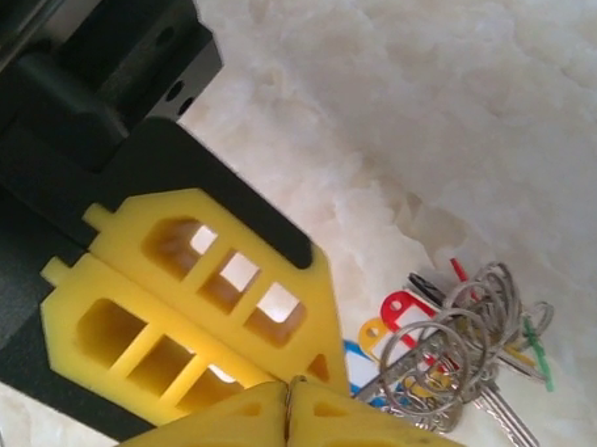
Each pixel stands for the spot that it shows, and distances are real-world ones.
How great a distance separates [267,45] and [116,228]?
0.979ft

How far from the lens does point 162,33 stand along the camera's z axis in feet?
0.37

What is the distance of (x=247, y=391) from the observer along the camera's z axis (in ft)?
0.28

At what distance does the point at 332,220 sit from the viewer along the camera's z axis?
29.6 centimetres

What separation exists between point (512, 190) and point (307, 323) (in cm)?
20.8

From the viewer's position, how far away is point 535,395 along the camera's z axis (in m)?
0.24

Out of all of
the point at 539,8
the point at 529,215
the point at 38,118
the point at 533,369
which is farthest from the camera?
the point at 539,8

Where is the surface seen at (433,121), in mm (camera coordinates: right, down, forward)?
(78, -60, 301)

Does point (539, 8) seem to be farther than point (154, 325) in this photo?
Yes

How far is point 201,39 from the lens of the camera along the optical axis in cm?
12.8

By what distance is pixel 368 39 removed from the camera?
334mm

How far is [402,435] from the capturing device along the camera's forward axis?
0.235 feet

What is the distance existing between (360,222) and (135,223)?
0.703 ft

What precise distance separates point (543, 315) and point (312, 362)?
0.607 feet

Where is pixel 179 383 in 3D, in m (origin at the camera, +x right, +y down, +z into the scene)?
(-0.022, 0.029, 0.095)

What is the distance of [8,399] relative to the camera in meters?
0.31

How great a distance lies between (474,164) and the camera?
0.28m

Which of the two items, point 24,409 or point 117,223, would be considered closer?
point 117,223

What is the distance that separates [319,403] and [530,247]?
21.3 cm

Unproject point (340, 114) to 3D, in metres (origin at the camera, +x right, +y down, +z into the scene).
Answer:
(0.026, -0.068, 0.320)

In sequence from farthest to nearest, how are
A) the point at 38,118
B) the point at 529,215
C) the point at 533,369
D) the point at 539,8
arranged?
the point at 539,8
the point at 529,215
the point at 533,369
the point at 38,118

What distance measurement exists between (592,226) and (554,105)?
7.2 cm

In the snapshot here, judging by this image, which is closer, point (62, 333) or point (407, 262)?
point (62, 333)
